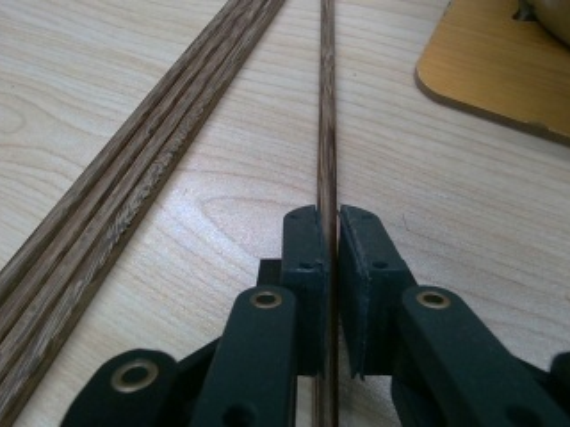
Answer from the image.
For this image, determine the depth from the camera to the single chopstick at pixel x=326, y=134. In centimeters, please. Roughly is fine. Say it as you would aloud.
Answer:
thirteen centimetres
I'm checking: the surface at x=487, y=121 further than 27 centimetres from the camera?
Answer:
nope
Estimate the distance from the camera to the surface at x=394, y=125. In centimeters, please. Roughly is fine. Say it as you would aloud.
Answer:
thirteen centimetres
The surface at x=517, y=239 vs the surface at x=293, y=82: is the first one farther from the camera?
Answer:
nope
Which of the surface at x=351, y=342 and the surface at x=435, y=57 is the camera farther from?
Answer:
the surface at x=435, y=57
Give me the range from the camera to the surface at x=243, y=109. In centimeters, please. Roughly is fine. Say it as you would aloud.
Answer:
fourteen centimetres
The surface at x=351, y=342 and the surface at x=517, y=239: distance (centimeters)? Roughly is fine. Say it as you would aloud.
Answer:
six centimetres
